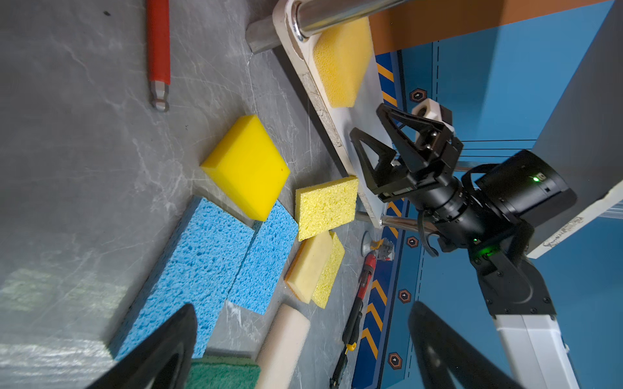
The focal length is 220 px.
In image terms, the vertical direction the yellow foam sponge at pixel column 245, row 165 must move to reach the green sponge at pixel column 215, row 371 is down.
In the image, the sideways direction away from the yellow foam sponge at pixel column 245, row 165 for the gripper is right.
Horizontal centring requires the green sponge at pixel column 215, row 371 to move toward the right.
